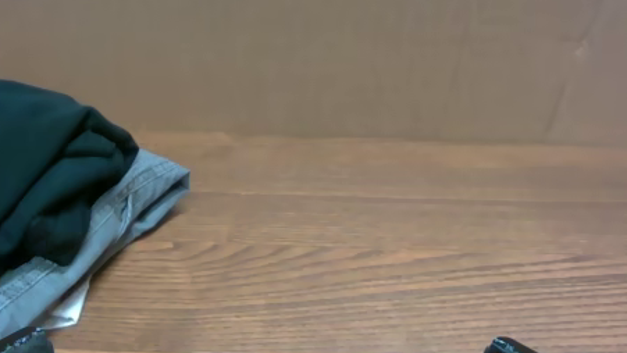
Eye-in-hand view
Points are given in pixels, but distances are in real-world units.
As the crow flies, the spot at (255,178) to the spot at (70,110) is 23 cm.
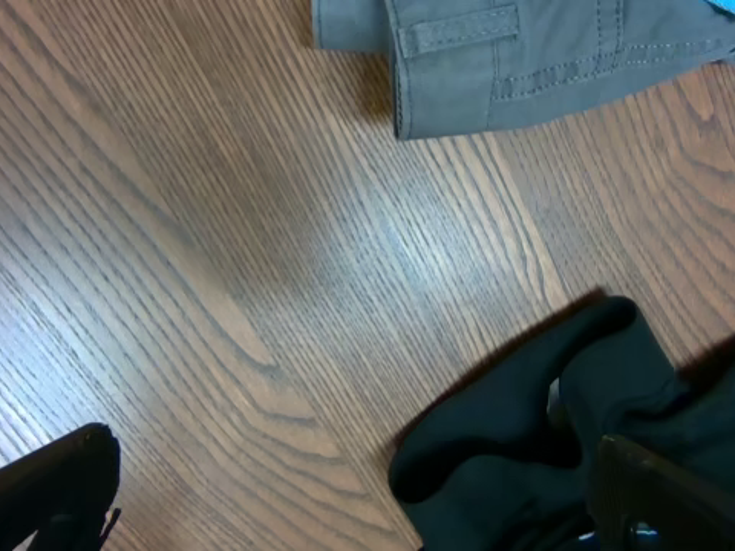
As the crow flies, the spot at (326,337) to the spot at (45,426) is 15 cm.
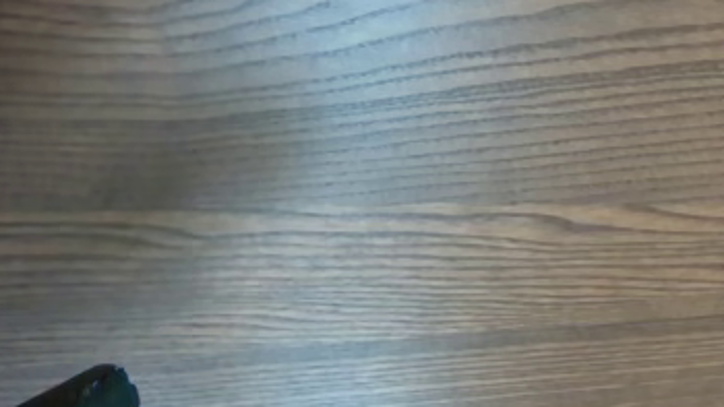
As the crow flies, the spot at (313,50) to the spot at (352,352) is 15 cm.
